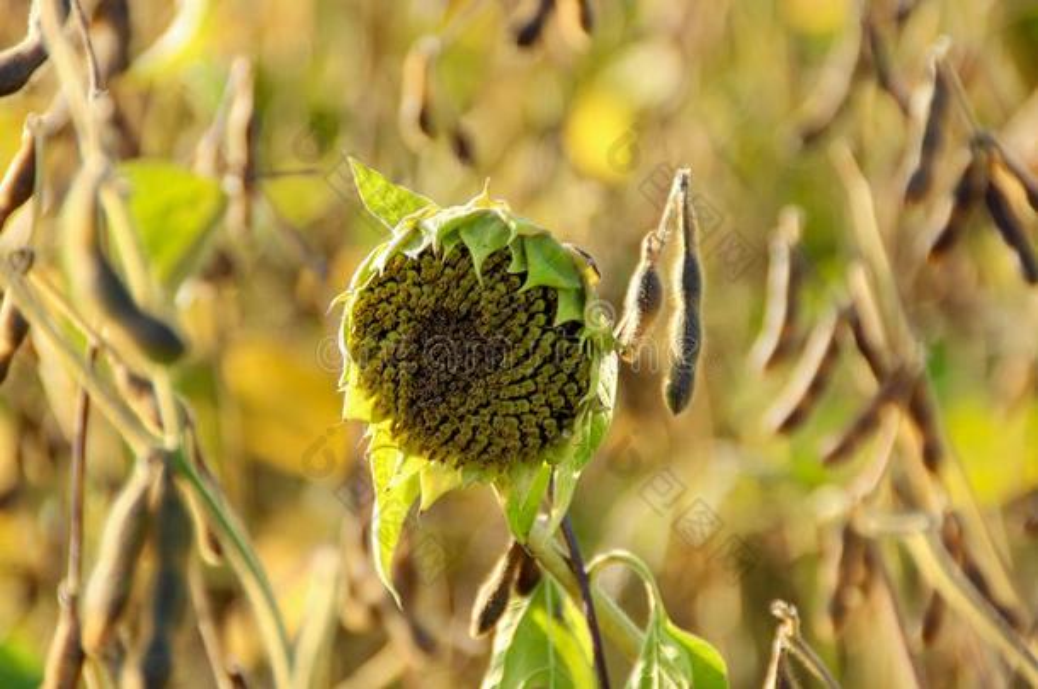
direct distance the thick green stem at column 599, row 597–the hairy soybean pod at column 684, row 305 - 8.5 cm
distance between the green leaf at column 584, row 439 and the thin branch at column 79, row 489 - 12.0 cm
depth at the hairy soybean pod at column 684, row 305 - 53.3 cm
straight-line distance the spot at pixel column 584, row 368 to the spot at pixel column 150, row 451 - 9.9 cm
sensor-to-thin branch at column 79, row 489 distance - 57.5 cm
